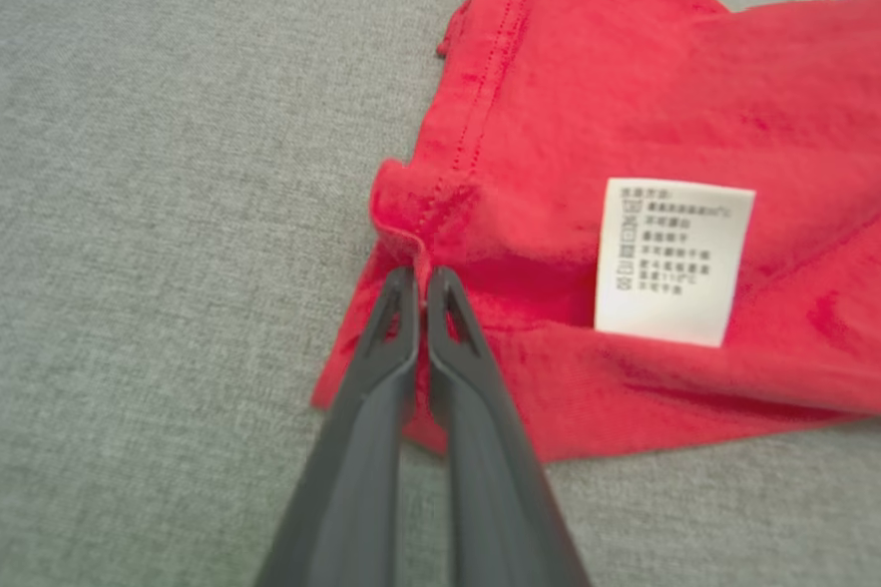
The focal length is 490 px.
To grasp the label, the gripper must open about 28 millimetres.
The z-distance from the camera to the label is 98 millimetres.
